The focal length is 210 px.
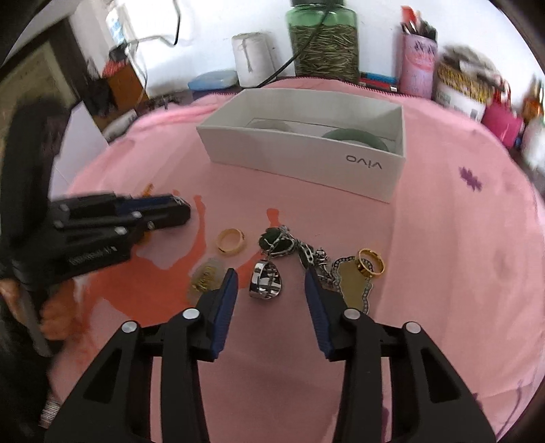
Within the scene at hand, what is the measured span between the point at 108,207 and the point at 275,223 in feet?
0.482

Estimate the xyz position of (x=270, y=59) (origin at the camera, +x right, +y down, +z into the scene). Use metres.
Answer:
(-0.001, -0.315, 0.314)

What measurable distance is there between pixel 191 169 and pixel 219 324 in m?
0.187

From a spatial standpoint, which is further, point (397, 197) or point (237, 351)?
point (397, 197)

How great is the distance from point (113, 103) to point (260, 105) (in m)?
2.442

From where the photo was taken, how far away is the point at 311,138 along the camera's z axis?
0.444ft

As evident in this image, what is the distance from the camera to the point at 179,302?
133 millimetres

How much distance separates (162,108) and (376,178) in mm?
440

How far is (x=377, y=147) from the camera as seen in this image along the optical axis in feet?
0.578

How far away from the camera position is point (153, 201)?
0.535 feet

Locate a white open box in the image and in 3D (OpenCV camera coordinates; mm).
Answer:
[300, 159], at (23, -49, 158)

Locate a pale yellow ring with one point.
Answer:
(231, 241)

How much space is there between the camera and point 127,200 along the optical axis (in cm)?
15.0

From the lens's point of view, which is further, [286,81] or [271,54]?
[271,54]

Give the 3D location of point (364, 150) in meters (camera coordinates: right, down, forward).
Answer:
(0.062, -0.047, 0.122)

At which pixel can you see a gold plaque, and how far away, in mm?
[354, 283], 115 mm

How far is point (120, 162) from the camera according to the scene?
0.285 metres

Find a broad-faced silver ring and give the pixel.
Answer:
(266, 281)

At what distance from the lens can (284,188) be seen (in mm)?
175

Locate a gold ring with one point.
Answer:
(371, 264)

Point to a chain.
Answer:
[276,244]

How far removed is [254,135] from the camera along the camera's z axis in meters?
0.156
